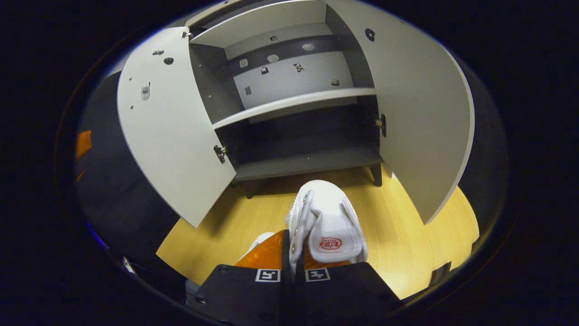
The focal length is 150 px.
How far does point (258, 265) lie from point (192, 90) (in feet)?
1.52

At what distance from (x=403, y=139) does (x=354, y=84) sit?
1.292 feet

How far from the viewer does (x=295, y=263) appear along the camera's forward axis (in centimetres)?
7.7

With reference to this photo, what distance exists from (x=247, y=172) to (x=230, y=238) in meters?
0.25

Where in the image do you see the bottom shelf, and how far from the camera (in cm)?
(307, 164), 41.6 cm

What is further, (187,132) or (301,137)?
(301,137)

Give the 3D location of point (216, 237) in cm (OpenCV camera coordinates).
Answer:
(-24.7, 27.0, 39.0)

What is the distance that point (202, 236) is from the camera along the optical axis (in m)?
0.40

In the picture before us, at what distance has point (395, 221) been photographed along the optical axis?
28.2cm

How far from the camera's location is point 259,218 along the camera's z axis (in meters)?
0.43

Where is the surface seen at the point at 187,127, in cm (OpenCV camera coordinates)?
(-25.8, -11.3, 28.7)

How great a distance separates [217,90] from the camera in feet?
1.36

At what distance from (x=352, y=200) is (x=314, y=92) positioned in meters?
0.49

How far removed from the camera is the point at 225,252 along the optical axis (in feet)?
1.08

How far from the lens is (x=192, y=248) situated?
35.0cm

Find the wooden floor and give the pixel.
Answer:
(407, 235)

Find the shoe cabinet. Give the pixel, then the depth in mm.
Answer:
[294,104], 307 mm

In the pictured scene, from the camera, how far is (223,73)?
17.34 inches

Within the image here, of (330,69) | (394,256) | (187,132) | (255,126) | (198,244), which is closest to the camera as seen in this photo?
(394,256)

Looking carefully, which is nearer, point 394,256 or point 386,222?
point 394,256
